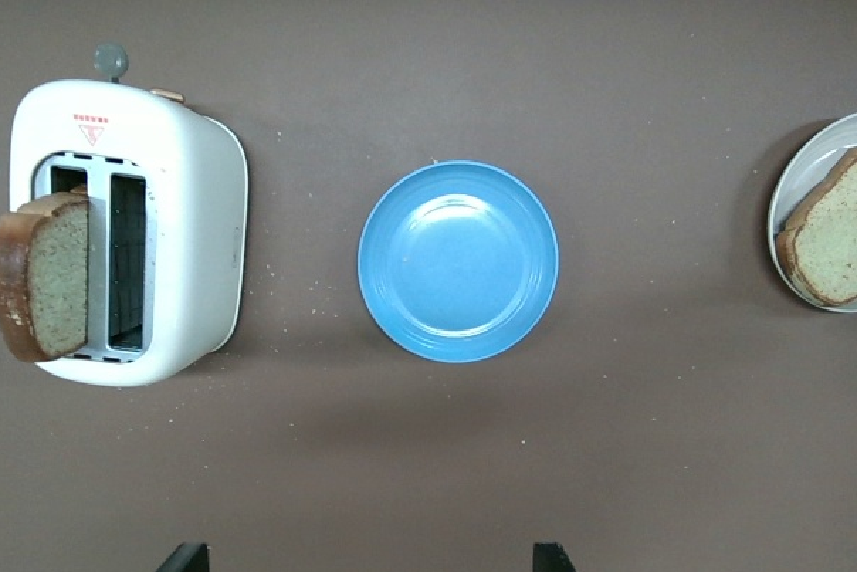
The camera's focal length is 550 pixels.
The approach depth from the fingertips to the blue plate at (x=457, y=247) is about 41 centimetres.
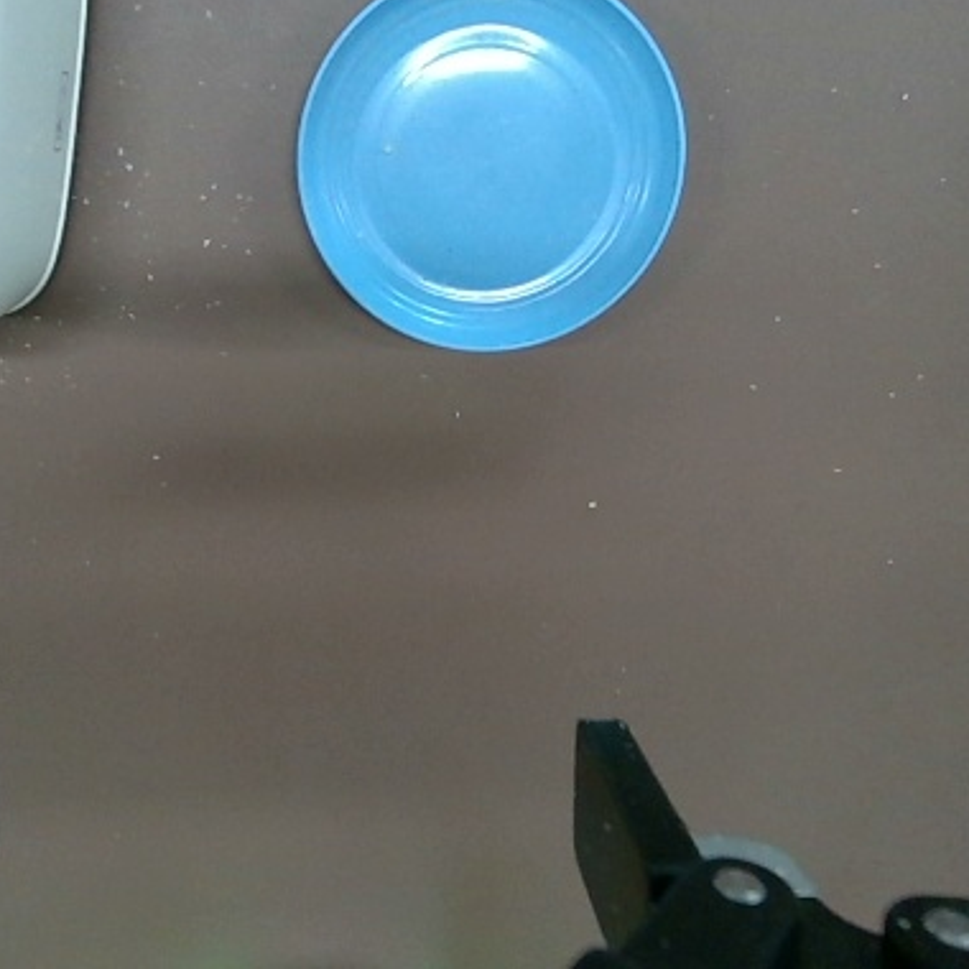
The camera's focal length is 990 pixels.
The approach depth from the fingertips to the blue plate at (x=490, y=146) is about 37 centimetres.
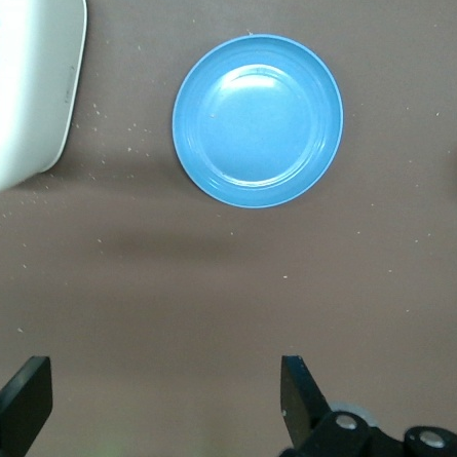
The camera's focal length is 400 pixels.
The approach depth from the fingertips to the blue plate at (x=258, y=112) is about 33 centimetres.
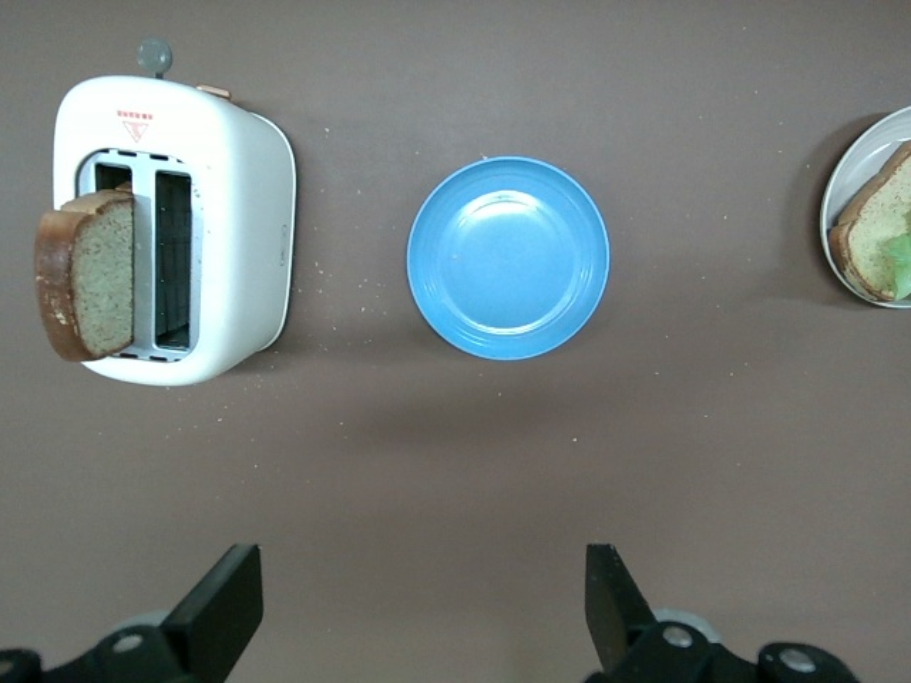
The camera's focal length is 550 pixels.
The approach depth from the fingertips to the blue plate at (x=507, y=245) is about 40 centimetres.
